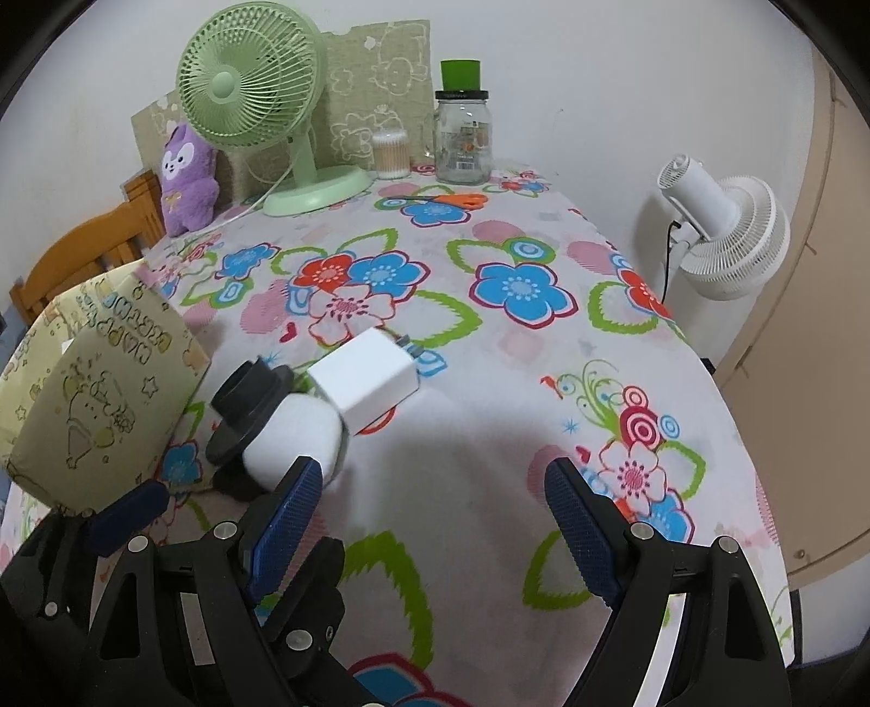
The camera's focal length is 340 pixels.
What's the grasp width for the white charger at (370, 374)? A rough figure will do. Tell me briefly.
The white charger at (370, 374) has a width of 5 centimetres.
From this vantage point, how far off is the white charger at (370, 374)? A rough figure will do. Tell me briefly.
In this image, the depth of the white charger at (370, 374) is roughly 16 centimetres.
